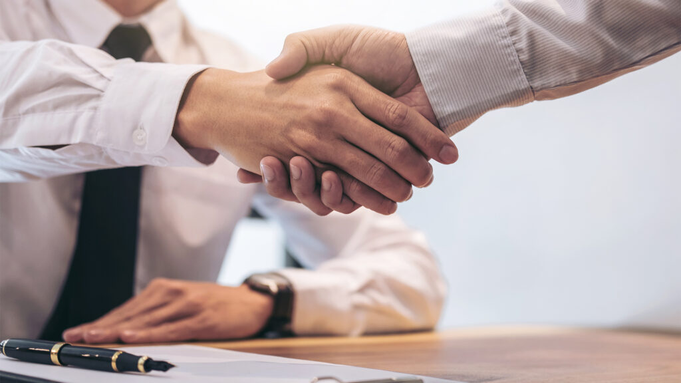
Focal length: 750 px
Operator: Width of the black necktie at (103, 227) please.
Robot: 68 millimeters
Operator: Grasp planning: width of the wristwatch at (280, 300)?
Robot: 49 millimeters
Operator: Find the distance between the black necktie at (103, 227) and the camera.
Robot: 886 millimeters
